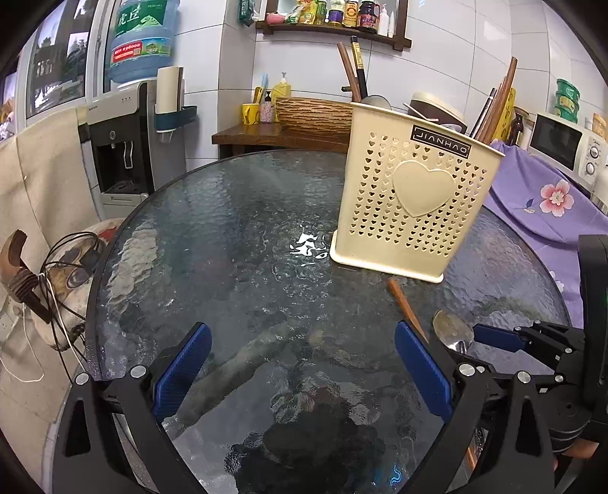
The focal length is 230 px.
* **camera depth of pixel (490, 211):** 46.5 centimeters
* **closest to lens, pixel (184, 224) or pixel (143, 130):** pixel (184, 224)
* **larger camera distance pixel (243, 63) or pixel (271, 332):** pixel (243, 63)
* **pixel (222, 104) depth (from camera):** 76.6 centimeters
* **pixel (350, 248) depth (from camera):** 23.1 centimeters
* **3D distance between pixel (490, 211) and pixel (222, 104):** 101.3 centimeters
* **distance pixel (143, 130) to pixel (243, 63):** 60.0 centimeters
